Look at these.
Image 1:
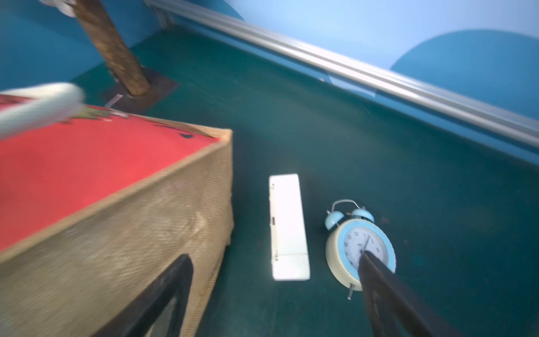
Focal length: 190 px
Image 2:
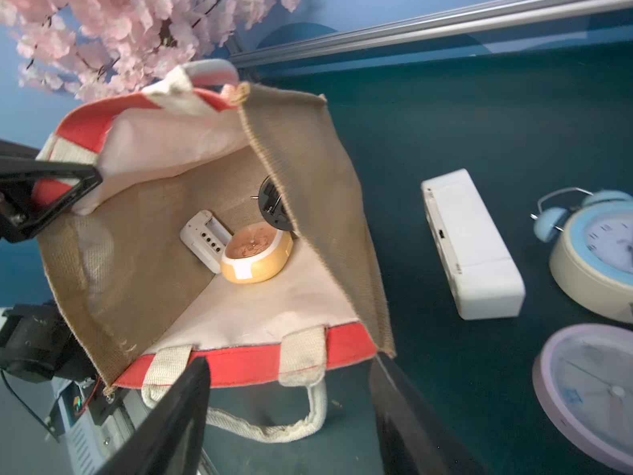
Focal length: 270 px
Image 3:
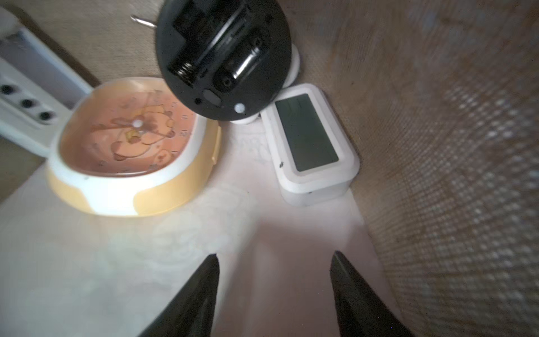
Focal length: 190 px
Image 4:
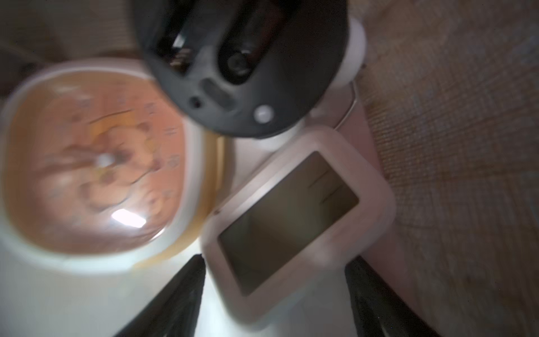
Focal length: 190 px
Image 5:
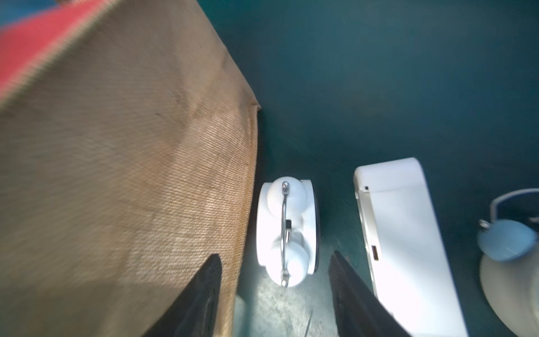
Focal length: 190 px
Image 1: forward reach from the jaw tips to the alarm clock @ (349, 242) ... 5.5 inches
